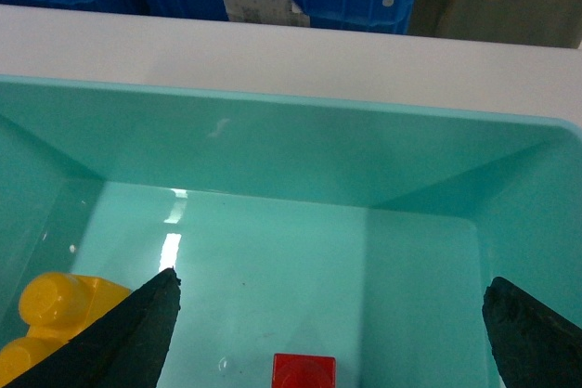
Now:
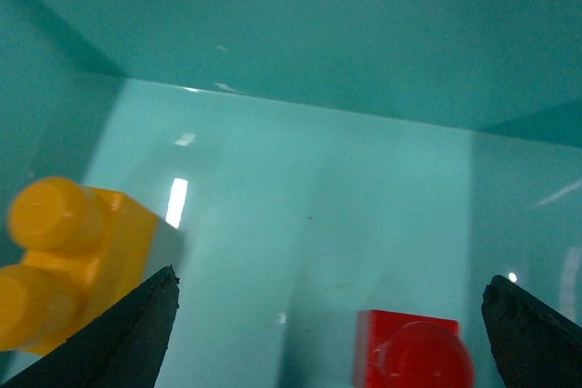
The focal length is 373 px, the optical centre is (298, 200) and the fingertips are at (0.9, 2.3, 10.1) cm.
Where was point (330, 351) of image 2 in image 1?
[259, 387]
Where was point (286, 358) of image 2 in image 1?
out of view
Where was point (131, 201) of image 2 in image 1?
[106, 283]
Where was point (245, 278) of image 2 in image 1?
[195, 334]
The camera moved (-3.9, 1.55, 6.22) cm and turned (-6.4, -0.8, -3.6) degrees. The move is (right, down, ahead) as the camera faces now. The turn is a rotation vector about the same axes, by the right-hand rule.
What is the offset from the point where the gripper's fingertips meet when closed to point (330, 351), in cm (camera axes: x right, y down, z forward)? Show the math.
In image 1: (259, 387)
Lens distortion: small
With the camera's turn undone = (259, 387) rotated by (6.4, 0.8, 3.6) degrees = (256, 335)
Parallax in x = 256 - 330 = -74 px
Pixels from centre = 256 - 298 = -42 px
Depth = (focal length * move right - pixels from centre * move ahead) / parallax = (373 * (-3.9) - (-42) * 6.22) / (-74) = (-1454.7 - (-261.24)) / (-74) = -1193.46 / (-74) = 16.1 cm
Right of the camera = (x - centre x) * depth / focal length = (330 - 298) * 16.1 / 373 = 1.4 cm
Down from the camera = (y - centre y) * depth / focal length = (351 - 200) * 16.1 / 373 = 6.5 cm
From the fingertips = (right, down, depth) - fingertips = (1.4, 6.5, 16.1) - (0.9, 2.3, 10.1) = (0.5, 4.2, 6.0) cm
Between the fingers? no
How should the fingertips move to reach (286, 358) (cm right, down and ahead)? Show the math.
In image 1: out of view, so can't triangulate
Depth by eye ~ 16.1 cm
Right of the camera = (x - centre x) * depth / focal length = (286 - 298) * 16.1 / 373 = -0.5 cm
Down from the camera = (y - centre y) * depth / focal length = (358 - 200) * 16.1 / 373 = 6.8 cm
From the fingertips = (right, down, depth) - fingertips = (-0.5, 6.8, 16.1) - (0.9, 2.3, 10.1) = (-1.4, 4.5, 6.0) cm
Between the fingers? no
